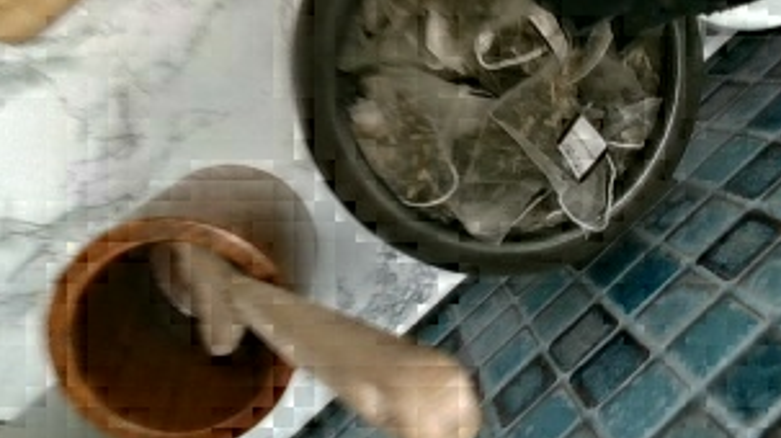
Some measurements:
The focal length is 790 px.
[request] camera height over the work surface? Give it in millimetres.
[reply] 433 mm
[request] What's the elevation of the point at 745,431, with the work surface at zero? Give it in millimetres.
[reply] 237 mm
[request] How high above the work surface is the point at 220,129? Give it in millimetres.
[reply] 0 mm
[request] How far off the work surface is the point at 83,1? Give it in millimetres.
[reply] 0 mm
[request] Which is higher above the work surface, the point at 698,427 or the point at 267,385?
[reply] the point at 698,427
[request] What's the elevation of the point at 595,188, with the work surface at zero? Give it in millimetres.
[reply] 157 mm
